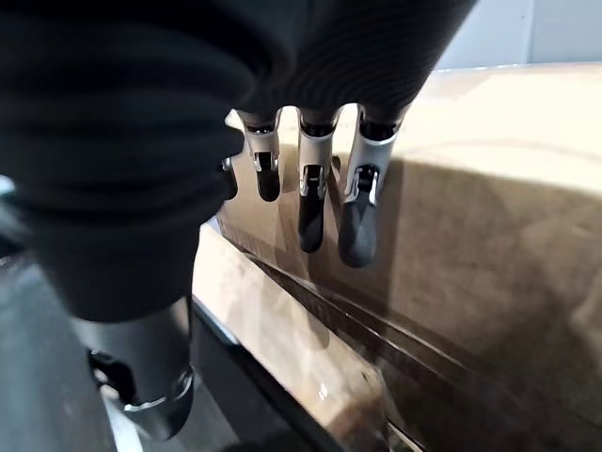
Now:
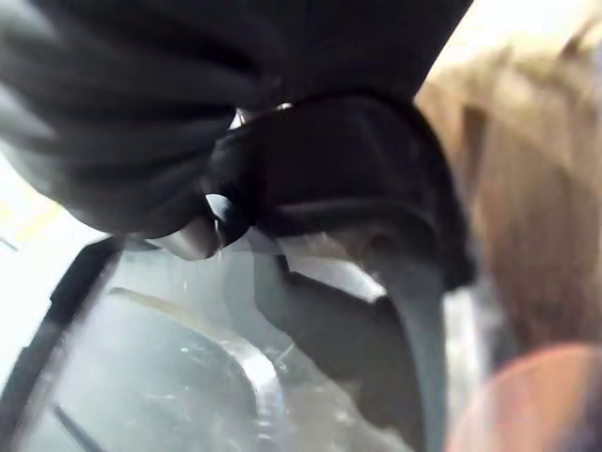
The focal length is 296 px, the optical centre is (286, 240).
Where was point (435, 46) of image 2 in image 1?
on the gripper
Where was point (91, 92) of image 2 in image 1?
on the gripper
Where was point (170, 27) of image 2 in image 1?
on the gripper
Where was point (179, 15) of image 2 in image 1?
on the gripper
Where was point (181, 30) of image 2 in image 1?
on the gripper
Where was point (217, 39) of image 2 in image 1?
on the gripper
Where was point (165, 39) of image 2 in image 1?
on the gripper
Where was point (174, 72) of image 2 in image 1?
on the gripper
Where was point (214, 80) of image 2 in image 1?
on the gripper
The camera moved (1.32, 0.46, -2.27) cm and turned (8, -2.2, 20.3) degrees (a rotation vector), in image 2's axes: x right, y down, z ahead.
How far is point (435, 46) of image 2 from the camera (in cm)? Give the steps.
In image 1: it moves with the camera, so can't triangulate
Estimated depth: about 7.1 cm
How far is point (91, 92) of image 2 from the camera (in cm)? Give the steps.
In image 1: it moves with the camera, so can't triangulate
Estimated depth: about 4.3 cm
